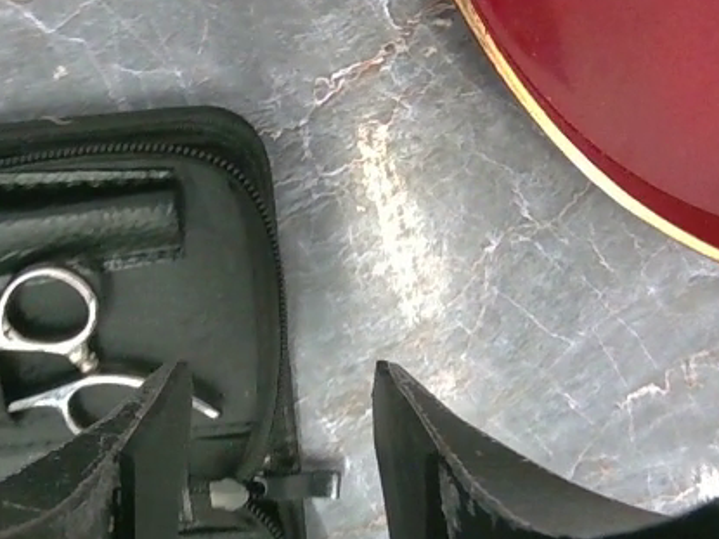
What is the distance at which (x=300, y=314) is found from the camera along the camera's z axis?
0.191 m

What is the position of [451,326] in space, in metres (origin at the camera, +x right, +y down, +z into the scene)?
(0.026, 0.017, 0.199)

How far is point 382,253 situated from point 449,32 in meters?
0.060

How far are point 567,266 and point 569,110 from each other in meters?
0.047

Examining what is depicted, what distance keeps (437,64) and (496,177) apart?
3.4cm

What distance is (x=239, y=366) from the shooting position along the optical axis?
193 millimetres

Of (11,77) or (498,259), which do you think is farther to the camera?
(498,259)

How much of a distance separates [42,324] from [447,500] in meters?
0.137

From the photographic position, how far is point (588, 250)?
0.198 meters

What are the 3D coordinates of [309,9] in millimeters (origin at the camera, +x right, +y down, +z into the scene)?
(-13, -65, 170)

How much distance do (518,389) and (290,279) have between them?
0.077 meters

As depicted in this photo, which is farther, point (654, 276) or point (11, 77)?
point (654, 276)

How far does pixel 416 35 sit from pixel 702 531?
154mm

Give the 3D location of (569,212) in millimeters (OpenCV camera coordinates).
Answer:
(57, -16, 194)

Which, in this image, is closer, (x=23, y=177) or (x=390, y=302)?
(x=23, y=177)

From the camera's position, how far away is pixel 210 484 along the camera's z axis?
191 mm

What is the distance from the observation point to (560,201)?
19.3cm

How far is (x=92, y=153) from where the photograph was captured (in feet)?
0.551

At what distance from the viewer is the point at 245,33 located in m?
0.169

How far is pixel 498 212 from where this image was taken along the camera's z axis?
0.191 meters

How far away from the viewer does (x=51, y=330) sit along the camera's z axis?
7.05 inches
